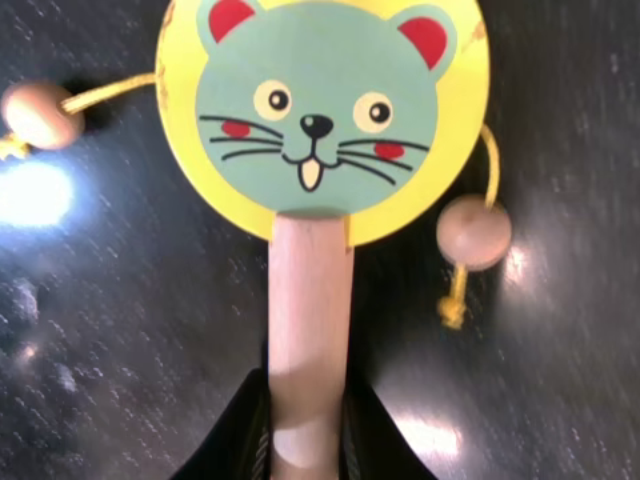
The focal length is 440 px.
lens-to-surface at <467, 406> distance (centimeters): 9.4
the surface at <240, 82> observed depth (centimeters): 6.9
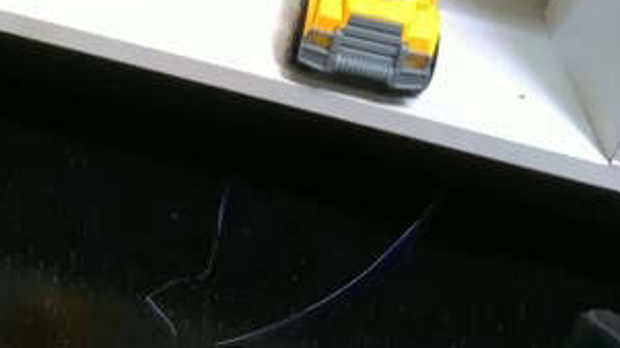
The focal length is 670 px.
lens-to-surface at <231, 235> distance (centimeters): 34.5
the surface at <295, 322> observed depth (centimeters): 30.9
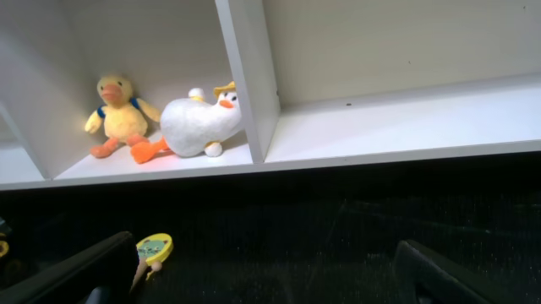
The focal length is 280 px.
lens-to-surface at <241, 247> distance (centimeters): 33.1
the surface at <463, 173> observed depth (centimeters): 37.3
